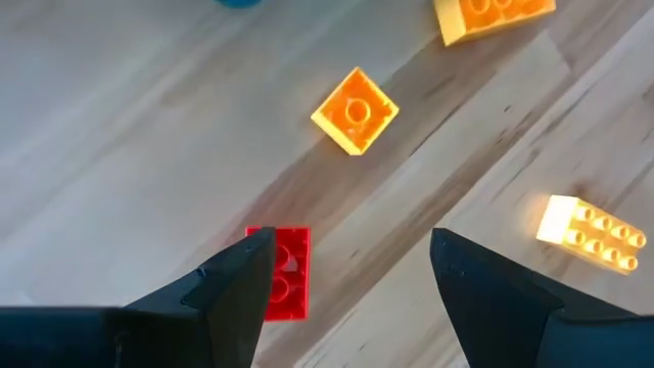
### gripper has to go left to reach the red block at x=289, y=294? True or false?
True.

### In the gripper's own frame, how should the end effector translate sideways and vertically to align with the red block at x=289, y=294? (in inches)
Left 1.2 in, down 2.1 in.

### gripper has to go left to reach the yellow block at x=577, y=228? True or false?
False.

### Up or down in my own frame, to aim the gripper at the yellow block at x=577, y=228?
Down.

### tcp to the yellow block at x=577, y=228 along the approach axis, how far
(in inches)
3.7 in.

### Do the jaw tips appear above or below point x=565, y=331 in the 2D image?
Above.

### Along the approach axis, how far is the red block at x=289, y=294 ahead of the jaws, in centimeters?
4.3 cm.

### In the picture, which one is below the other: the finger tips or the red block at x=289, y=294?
The red block at x=289, y=294.

